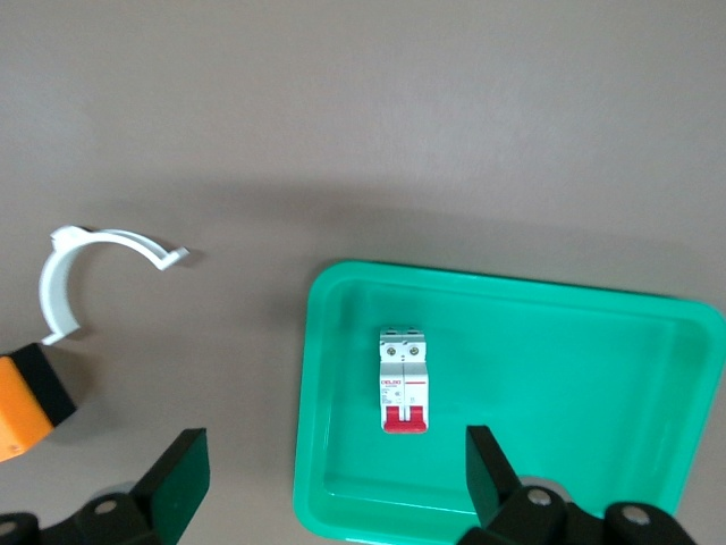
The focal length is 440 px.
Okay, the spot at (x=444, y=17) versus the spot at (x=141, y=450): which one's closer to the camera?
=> The spot at (x=444, y=17).
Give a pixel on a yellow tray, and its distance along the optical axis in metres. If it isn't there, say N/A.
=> N/A
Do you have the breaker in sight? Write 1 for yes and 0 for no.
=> 1
